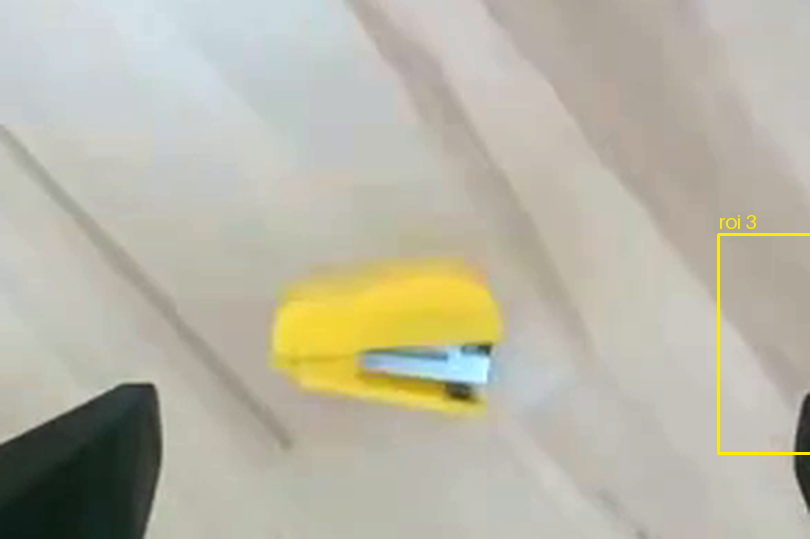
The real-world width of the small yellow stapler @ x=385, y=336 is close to 0.024 m.
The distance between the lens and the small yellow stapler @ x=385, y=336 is 0.150 m.
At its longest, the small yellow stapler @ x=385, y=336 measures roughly 0.039 m.
